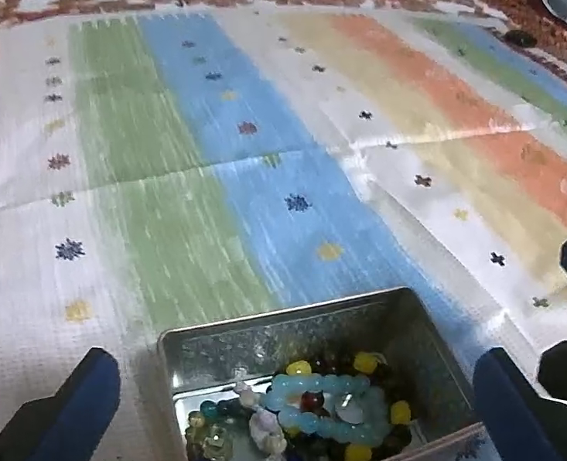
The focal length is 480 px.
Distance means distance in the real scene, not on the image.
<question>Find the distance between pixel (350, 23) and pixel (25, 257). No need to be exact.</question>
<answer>0.67 meters.</answer>
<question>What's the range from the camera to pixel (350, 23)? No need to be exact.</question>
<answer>0.77 meters.</answer>
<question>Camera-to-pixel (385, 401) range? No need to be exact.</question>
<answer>0.26 meters.</answer>
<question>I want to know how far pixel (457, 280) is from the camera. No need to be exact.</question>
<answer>0.35 meters.</answer>
